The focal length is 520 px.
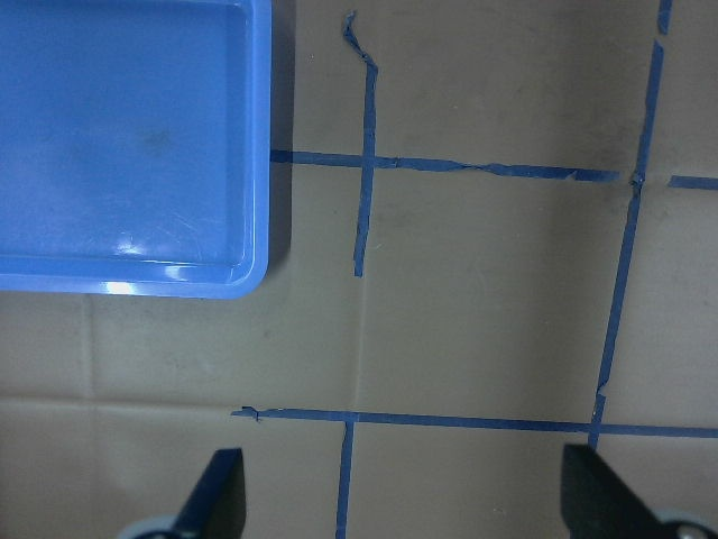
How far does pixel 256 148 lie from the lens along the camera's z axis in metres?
0.416

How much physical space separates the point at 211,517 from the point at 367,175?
0.366m

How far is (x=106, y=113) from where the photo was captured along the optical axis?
438mm

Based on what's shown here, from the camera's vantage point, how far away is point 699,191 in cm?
45.9

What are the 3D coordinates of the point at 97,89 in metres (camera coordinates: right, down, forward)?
(-0.221, -0.150, 0.434)

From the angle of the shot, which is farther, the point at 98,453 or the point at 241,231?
the point at 98,453

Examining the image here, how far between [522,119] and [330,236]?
0.192m

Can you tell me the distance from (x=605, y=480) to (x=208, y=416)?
438 millimetres

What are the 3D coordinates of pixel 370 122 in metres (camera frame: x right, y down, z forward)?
(0.008, -0.124, 0.443)

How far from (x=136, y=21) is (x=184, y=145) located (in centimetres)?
10.4

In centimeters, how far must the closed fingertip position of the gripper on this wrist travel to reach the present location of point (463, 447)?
37.8

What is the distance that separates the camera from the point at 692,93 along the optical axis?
0.441m

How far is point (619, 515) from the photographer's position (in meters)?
0.112

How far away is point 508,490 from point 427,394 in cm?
13.2

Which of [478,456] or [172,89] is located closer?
[172,89]

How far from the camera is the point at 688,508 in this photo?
52.6 cm

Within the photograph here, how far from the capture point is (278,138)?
445 mm

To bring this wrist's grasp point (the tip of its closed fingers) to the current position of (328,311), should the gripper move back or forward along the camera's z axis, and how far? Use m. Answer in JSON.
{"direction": "forward", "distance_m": 0.318}

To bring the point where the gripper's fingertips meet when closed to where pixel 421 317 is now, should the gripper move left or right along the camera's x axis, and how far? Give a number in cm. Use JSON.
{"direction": "right", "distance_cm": 4.3}

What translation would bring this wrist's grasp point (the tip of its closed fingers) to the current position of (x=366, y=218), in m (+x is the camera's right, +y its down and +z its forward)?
(-0.007, -0.103, 0.300)

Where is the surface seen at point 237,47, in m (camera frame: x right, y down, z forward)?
(-0.102, -0.183, 0.429)

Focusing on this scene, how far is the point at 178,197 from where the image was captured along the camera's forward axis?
45.4cm

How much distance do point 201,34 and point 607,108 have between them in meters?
0.345

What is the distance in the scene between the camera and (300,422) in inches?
19.74

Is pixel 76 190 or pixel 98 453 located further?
pixel 98 453
